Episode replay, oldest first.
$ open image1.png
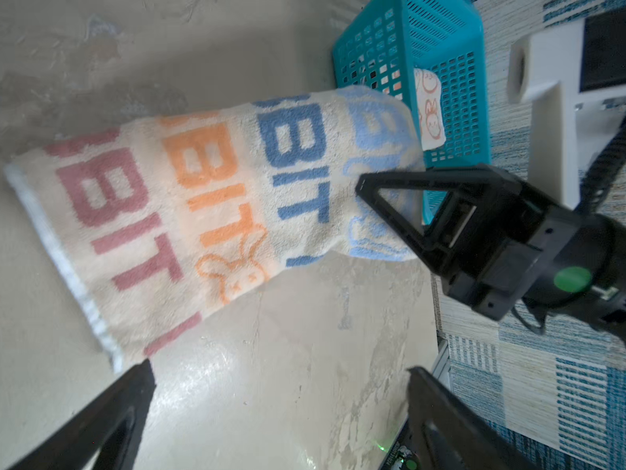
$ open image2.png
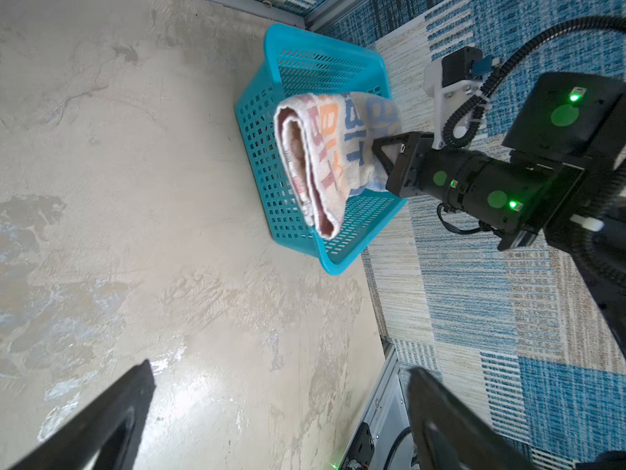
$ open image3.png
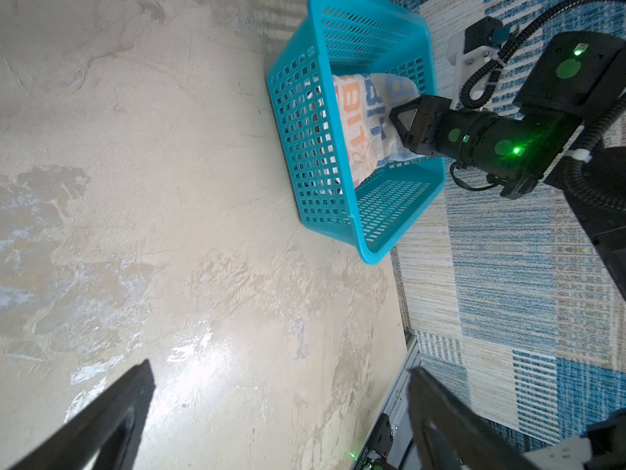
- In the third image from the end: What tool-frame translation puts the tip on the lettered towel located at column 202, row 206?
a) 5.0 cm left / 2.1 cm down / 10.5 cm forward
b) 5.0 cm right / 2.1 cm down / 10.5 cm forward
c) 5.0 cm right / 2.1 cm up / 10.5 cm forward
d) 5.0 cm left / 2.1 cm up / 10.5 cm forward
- d
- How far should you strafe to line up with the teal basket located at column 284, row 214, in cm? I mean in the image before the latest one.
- 0.9 cm right
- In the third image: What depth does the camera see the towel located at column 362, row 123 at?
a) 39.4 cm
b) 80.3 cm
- a
